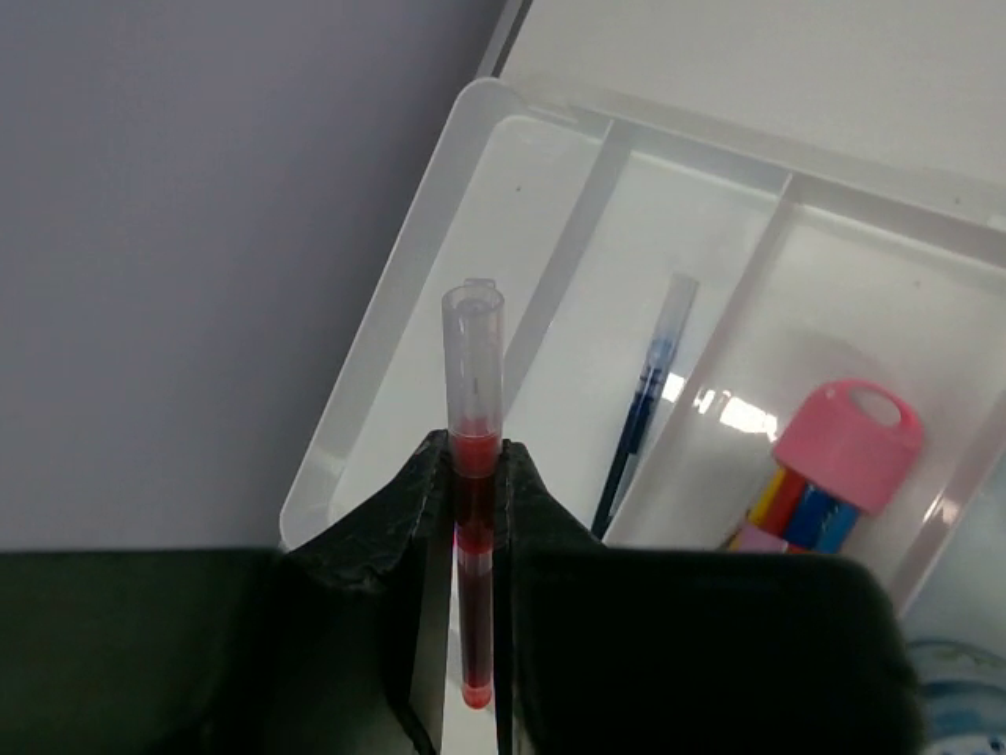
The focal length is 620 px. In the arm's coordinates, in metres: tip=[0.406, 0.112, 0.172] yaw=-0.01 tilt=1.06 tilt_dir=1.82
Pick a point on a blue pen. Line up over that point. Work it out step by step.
Blue pen: at (682, 287)
Going straight down, the gripper lands at: (624, 455)
Offset right in the image ~ 0.029 m
Offset up in the image ~ 0.076 m
Image right, in the arm's axes = (cos(yaw), sin(yaw)) = (cos(-0.01), sin(-0.01)) = (1.000, -0.010)
Image up, in the arm's axes = (-sin(yaw), cos(yaw)) = (0.010, 1.000)
Move = offset right * image right + offset up * image up = 0.029 * (1.000, -0.010) + 0.076 * (0.010, 1.000) = (0.030, 0.076) m
Target = tip + move = (0.406, 0.112) + (0.030, 0.076) = (0.436, 0.188) m
Distance to move = sqrt(0.030**2 + 0.076**2) = 0.082 m
Lined up before moving (within 0.02 m)? 0.082 >= 0.02, so no
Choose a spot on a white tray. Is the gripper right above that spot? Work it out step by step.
White tray: at (574, 205)
Going straight down, the gripper lands at: (624, 455)
Offset right in the image ~ -0.018 m
Offset up in the image ~ 0.119 m
Image right, in the arm's axes = (cos(yaw), sin(yaw)) = (cos(-0.01), sin(-0.01)) = (1.000, -0.010)
Image up, in the arm's axes = (-sin(yaw), cos(yaw)) = (0.010, 1.000)
Move = offset right * image right + offset up * image up = -0.018 * (1.000, -0.010) + 0.119 * (0.010, 1.000) = (-0.017, 0.119) m
Target = tip + move = (0.406, 0.112) + (-0.017, 0.119) = (0.389, 0.231) m
Distance to move = sqrt((-0.017)**2 + 0.119**2) = 0.120 m
Lined up (within 0.02 m)? 0.120 >= 0.02, so no
